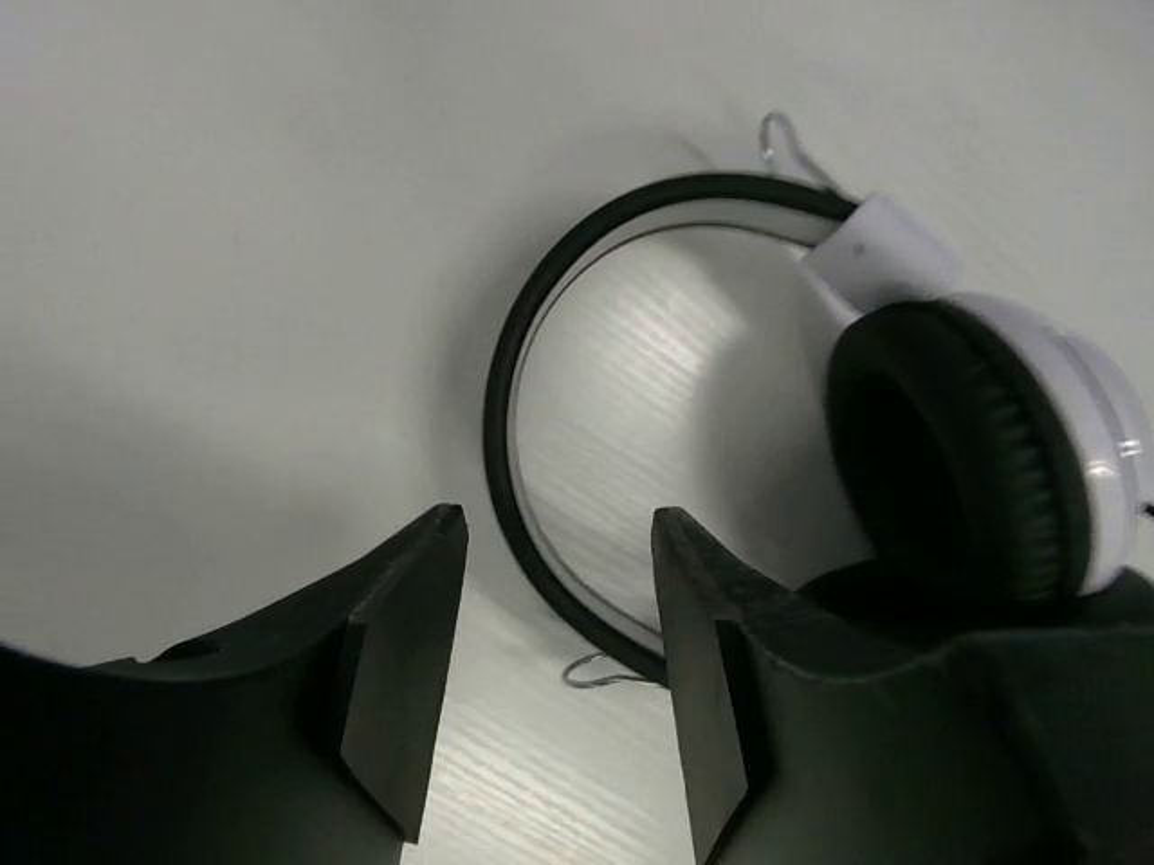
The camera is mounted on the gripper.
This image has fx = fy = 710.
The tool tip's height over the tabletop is eight centimetres.
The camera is twenty-two centimetres above the tabletop.
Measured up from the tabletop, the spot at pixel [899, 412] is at four centimetres.
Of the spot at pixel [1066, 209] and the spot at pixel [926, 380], the spot at pixel [926, 380] is higher.
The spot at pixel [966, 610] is seven centimetres above the tabletop.
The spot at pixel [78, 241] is zero centimetres above the tabletop.
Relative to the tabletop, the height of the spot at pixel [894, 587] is three centimetres.
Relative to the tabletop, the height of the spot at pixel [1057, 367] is nine centimetres.
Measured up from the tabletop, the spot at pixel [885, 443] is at three centimetres.
